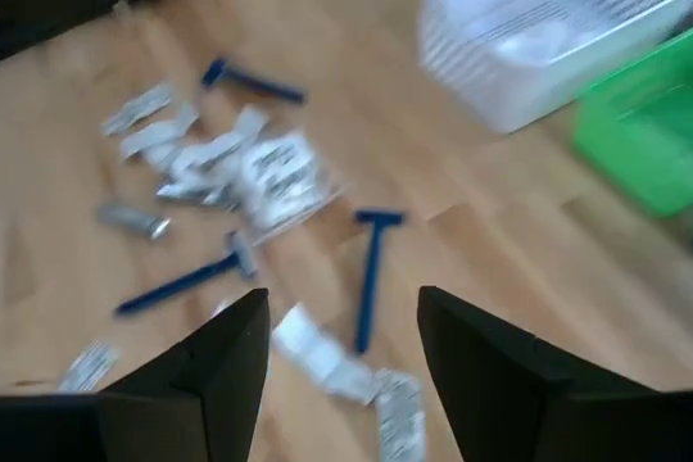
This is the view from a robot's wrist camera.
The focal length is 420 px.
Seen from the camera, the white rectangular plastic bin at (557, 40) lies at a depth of 399 millimetres.
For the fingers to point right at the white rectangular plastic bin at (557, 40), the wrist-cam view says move up.
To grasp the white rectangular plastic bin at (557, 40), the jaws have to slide right.
